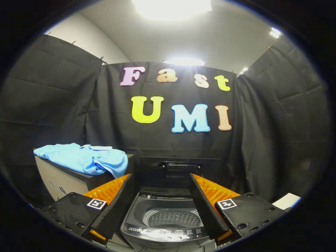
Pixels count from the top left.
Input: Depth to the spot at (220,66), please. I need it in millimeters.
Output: 2375 millimeters.
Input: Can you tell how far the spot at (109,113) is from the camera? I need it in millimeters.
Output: 1046 millimeters.
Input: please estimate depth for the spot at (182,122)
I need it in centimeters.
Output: 102.4 centimeters.
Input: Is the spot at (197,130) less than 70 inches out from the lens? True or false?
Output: True.
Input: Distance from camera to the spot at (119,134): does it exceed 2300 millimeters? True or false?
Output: False.
